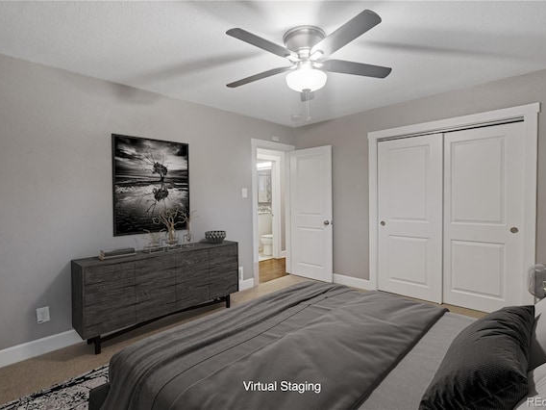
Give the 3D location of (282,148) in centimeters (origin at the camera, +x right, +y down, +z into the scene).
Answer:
(15, -89, 476)

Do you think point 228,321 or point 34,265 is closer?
point 228,321

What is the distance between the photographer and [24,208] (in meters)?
2.55

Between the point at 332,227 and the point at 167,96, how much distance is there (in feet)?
9.18

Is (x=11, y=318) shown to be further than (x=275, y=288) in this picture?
No

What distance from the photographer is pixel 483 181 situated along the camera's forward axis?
315 centimetres

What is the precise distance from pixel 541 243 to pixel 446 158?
4.03 feet

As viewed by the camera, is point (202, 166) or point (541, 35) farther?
point (202, 166)

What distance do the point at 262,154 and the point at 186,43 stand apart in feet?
11.8

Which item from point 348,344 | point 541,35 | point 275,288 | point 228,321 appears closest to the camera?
point 348,344

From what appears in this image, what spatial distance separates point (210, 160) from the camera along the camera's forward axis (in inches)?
152

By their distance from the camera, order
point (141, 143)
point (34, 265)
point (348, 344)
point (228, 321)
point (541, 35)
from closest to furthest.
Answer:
point (348, 344) < point (228, 321) < point (541, 35) < point (34, 265) < point (141, 143)

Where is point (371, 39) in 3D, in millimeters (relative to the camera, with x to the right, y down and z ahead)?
(739, -1233, 2229)

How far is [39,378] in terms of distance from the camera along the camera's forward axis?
2.28 m

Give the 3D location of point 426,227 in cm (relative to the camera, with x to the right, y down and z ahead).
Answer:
(186, 27, 358)

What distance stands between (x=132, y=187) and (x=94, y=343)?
147cm

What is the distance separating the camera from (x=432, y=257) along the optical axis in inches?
140

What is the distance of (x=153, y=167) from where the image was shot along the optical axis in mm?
3318

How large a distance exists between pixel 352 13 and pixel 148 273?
2.68m

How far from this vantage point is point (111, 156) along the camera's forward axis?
3032 millimetres

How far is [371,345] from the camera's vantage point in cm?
130

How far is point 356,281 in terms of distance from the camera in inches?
167

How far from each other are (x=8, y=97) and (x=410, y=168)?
403 cm
